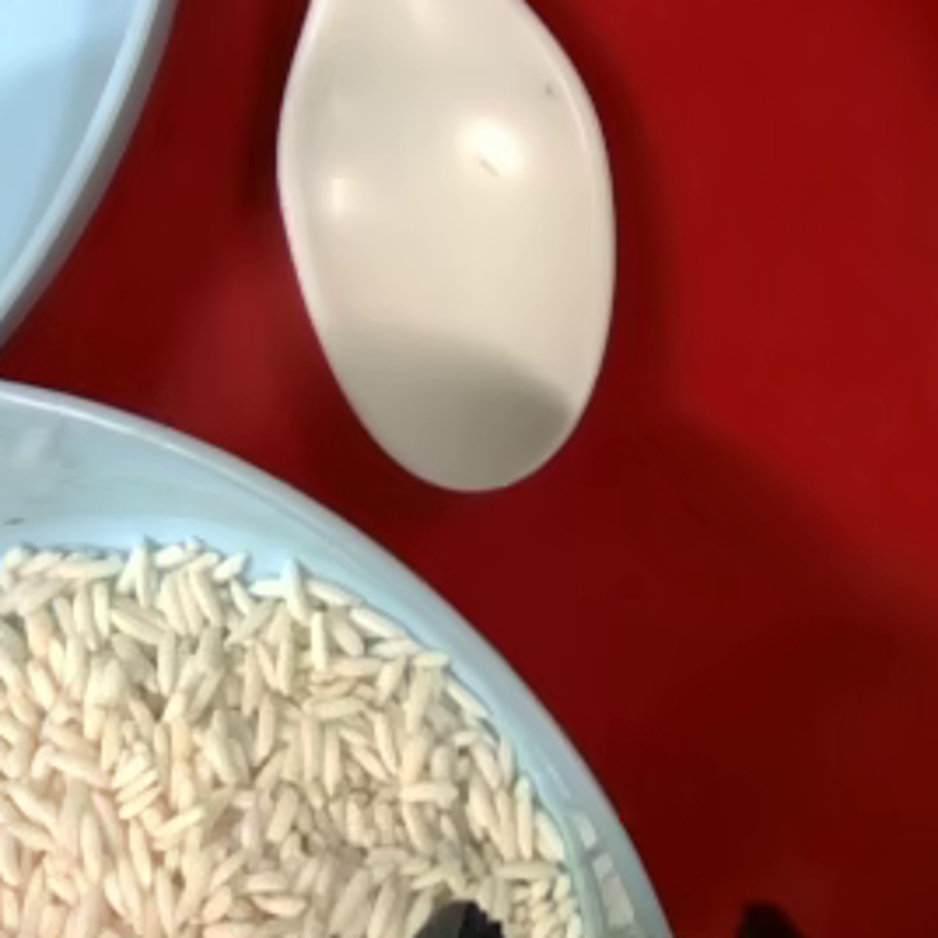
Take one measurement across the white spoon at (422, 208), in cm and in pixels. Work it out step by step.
Actual span ≈ 3.2 cm
Edges: (281, 208), (610, 208)
Span in the image = 610 − 281 = 329 px
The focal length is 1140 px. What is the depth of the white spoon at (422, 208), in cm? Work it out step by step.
Distance from the camera = focal length × actual span ÷ span in the image = 1140 × 3.2 ÷ 329 = 11.1 cm
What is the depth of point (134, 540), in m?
0.117
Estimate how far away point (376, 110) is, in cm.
10.9
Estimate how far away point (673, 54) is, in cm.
11.7
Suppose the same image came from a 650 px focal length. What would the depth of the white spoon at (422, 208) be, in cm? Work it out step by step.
Distance from the camera = focal length × actual span ÷ span in the image = 650 × 3.2 ÷ 329 = 6.3 cm
